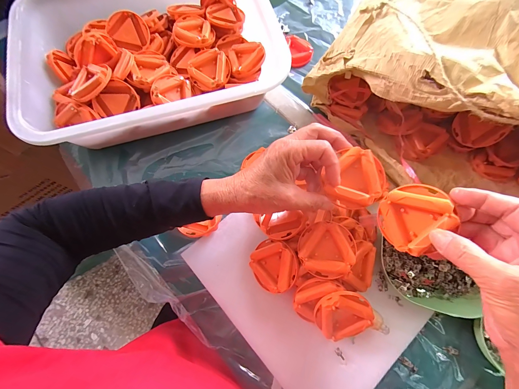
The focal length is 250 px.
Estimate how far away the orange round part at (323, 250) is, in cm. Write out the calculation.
Opposite edges: (297, 250), (356, 250)
Physical size ≈ 6.7 cm
Apparent size = 356 - 297 = 59 px
Depth = focal length * physical size / apparent size = 250 * 6.7 / 59 = 28.4 cm
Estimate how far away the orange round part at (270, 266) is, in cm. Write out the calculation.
Opposite edges: (273, 240), (273, 293)
Physical size ≈ 6.5 cm
Apparent size = 293 - 240 = 53 px
Depth = focal length * physical size / apparent size = 250 * 6.5 / 53 = 30.7 cm
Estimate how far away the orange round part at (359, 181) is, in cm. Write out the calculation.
Opposite edges: (322, 179), (386, 179)
Physical size ≈ 6.7 cm
Apparent size = 386 - 322 = 64 px
Depth = focal length * physical size / apparent size = 250 * 6.7 / 64 = 26.2 cm
